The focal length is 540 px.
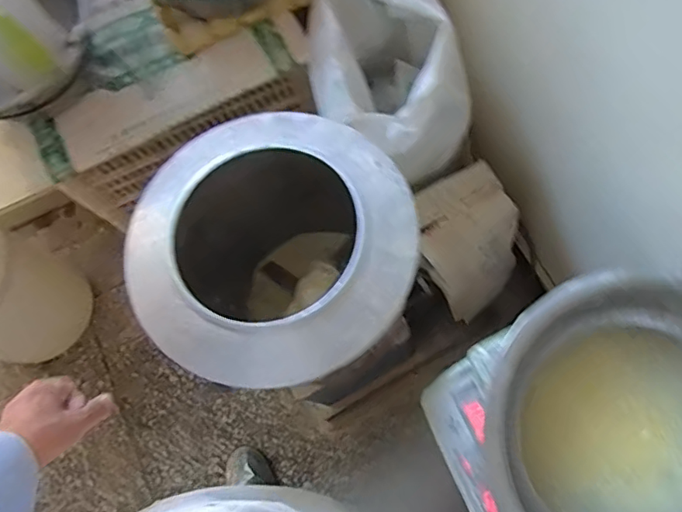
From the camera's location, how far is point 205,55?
964mm

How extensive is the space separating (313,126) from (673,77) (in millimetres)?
733

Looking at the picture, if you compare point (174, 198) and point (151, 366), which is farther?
point (151, 366)

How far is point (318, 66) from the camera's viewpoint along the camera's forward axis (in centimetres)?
88.2

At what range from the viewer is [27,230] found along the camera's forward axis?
1529 mm

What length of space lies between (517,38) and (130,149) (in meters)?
0.796

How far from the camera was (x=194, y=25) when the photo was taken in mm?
952

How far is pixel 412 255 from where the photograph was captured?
26.00 inches

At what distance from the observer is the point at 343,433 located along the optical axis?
1.292 m

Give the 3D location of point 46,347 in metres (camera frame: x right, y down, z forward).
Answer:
(-0.678, 0.216, 1.414)

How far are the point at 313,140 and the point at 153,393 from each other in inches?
36.00

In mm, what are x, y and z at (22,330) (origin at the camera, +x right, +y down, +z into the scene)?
(-723, 175, 1406)

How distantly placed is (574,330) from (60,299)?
4.049 feet

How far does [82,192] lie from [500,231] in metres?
0.730

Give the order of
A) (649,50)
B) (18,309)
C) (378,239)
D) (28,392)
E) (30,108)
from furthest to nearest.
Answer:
1. (18,309)
2. (649,50)
3. (30,108)
4. (378,239)
5. (28,392)

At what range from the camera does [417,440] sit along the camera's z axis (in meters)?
1.258

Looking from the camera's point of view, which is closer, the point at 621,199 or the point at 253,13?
the point at 253,13

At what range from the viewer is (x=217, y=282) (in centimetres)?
95.0

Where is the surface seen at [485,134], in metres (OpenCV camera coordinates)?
(0.352, -0.293, 1.276)

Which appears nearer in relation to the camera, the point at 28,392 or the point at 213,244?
the point at 28,392

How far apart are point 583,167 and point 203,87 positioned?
31.21 inches

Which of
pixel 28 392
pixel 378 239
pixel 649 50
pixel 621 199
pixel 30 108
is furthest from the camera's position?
pixel 621 199

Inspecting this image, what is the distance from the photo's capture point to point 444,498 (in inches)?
47.35
